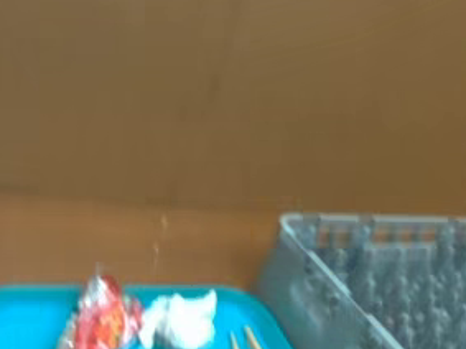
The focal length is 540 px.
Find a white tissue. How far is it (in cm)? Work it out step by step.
Position in the image: (178, 316)
Edge pixels: (142, 321), (211, 321)
Size in pixels = 211 - 142 = 69 px
Actual size: about 6.4 cm
Distance from the camera = focal length * actual size / size in pixels = 540 * 6.4 / 69 = 50.1 cm
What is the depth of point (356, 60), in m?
0.75
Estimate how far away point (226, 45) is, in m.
0.66
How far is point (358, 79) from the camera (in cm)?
76.6
